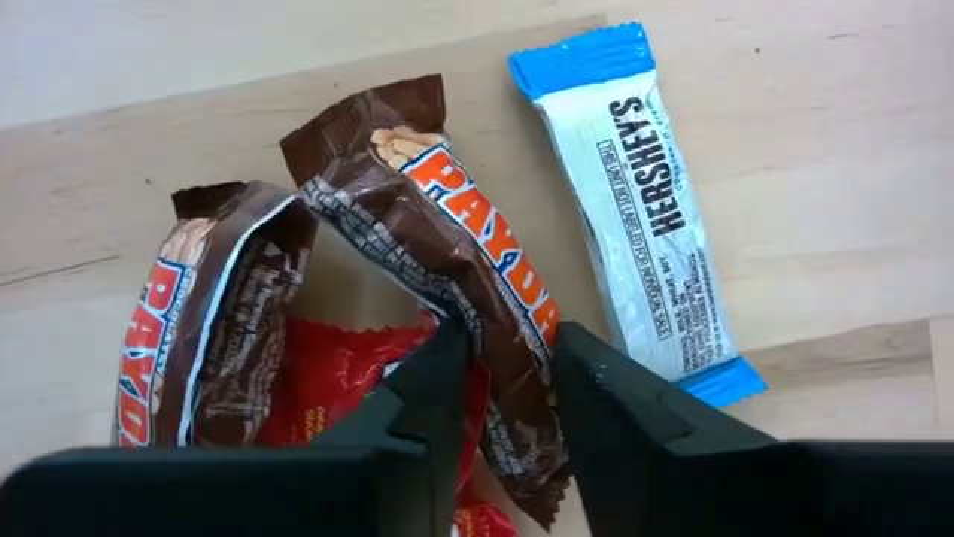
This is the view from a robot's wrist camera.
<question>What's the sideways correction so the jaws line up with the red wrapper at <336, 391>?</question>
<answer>About 4.1cm left.</answer>
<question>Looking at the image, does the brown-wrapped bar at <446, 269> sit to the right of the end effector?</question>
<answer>no</answer>
